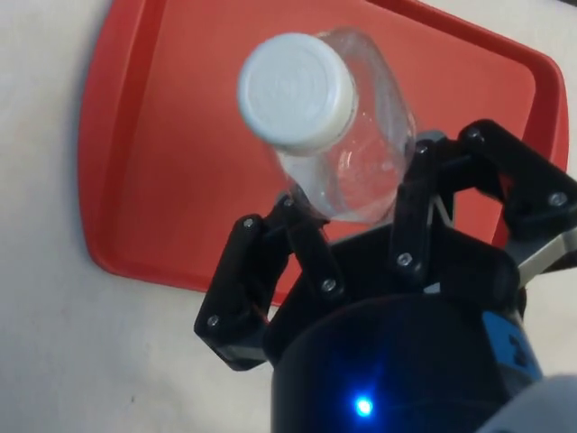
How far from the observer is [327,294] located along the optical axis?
151 millimetres

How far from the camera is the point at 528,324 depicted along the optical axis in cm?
53.0

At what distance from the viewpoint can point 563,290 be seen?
0.537 metres

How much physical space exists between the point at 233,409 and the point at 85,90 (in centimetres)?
27.1

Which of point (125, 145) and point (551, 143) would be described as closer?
point (125, 145)

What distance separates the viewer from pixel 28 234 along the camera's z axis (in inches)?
15.40

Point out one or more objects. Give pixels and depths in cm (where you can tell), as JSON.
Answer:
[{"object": "bottle", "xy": [364, 175]}, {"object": "cap", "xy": [296, 89]}, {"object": "tray", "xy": [180, 135], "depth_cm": 41.2}]

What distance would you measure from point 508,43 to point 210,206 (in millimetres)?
282

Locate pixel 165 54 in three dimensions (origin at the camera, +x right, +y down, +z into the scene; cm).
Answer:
(-9.1, -12.5, 40.2)

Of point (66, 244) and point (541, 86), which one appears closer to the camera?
point (66, 244)

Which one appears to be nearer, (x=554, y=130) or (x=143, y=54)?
(x=143, y=54)

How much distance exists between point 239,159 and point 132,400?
0.673 ft

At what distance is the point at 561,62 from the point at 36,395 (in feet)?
1.702

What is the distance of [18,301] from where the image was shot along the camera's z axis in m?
0.395

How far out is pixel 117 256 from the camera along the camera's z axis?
41.0 centimetres

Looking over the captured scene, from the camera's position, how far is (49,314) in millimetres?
402

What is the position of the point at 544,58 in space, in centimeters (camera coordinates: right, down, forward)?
(21.7, -14.3, 47.2)

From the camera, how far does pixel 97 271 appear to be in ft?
1.341
